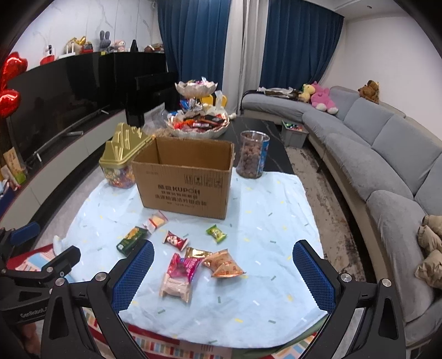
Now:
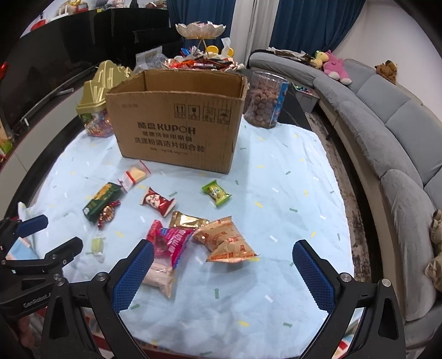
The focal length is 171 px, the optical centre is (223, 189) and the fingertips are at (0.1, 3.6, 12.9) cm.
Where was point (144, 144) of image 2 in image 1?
[162, 199]
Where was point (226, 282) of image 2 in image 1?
[225, 292]
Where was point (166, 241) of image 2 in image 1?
[184, 266]
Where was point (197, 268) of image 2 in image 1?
[205, 283]
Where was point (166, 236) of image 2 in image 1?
[184, 263]
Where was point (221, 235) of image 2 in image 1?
[220, 260]
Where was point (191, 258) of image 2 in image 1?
[201, 277]
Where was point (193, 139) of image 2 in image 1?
[198, 197]
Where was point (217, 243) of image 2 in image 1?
[217, 265]
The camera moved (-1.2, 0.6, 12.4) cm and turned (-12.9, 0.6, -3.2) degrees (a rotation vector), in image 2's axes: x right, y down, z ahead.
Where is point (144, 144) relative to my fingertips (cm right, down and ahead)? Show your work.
Same point in image 1: (162, 199)
Lens distortion: too large to triangulate
Depth: about 28.1 cm
Right of the camera: about -14.5 cm
Down from the camera: about -8.3 cm
From the fingertips = (right, down, depth) - fingertips = (-14.5, -8.3, 28.1) - (0.1, 3.6, 12.9) = (-14.6, -11.9, 15.2) cm
Between the fingers? no
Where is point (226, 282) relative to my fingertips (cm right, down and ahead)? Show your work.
Same point in image 1: (225, 292)
Lens distortion: too large to triangulate
Depth: about 20.4 cm
Right of the camera: about 0.4 cm
Down from the camera: about 12.4 cm
From the fingertips = (right, down, depth) - fingertips = (0.4, 12.4, 20.4) - (0.1, 3.6, 12.9) = (0.3, 8.8, 7.5) cm
Between the fingers? no
